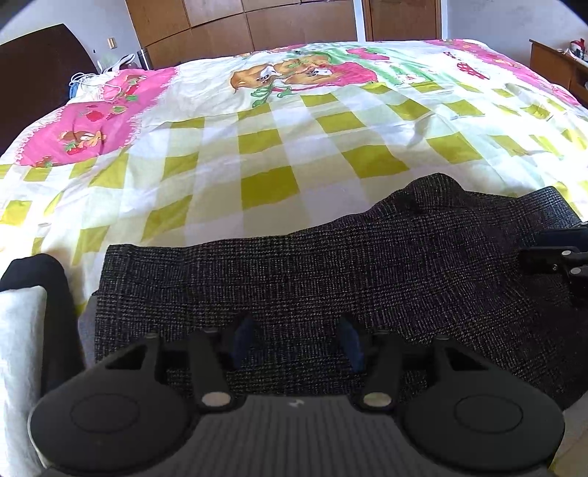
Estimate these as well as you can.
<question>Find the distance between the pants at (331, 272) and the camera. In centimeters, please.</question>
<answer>About 17.0 cm.</answer>
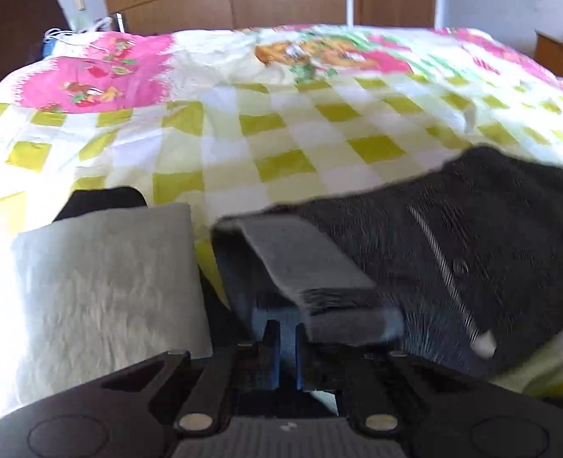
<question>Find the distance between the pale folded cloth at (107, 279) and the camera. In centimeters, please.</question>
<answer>About 15.4 cm.</answer>
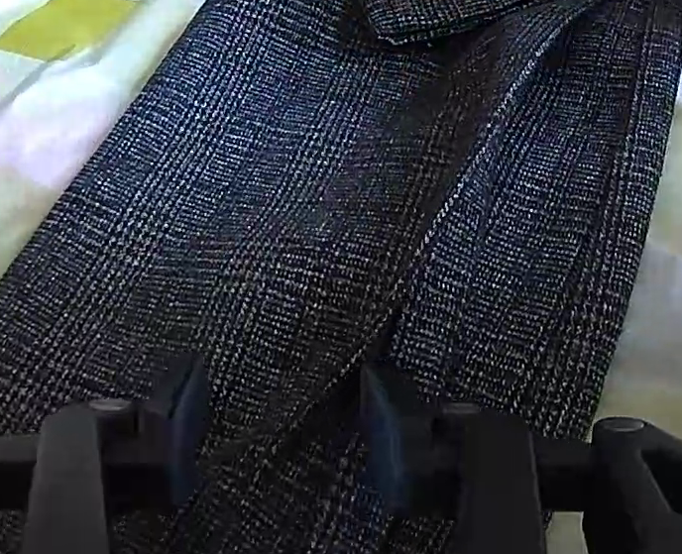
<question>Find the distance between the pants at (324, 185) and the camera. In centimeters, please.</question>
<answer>About 21.9 cm.</answer>
